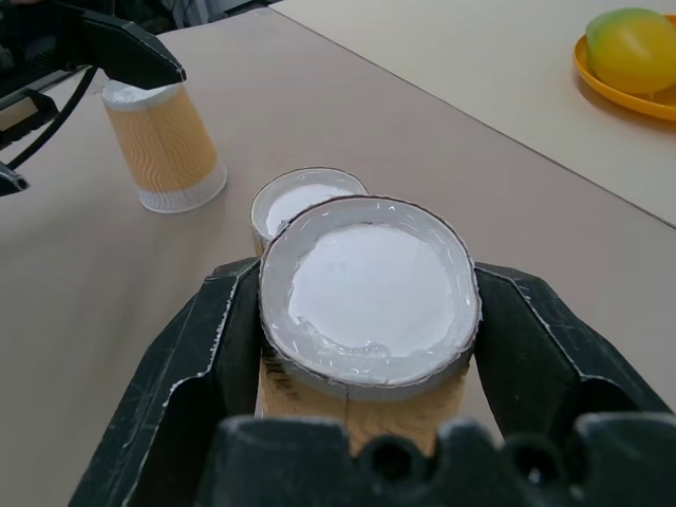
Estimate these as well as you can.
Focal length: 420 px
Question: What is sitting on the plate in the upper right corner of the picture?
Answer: It is a yellow and green fruit that looks like a mango.

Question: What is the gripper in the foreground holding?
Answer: Cup

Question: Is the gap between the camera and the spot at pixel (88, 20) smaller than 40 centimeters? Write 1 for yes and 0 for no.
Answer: 1

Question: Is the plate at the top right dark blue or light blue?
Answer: Orange

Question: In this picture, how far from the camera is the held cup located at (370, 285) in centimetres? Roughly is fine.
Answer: around 9 centimeters

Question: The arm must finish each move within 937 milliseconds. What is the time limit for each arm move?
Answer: 937 milliseconds

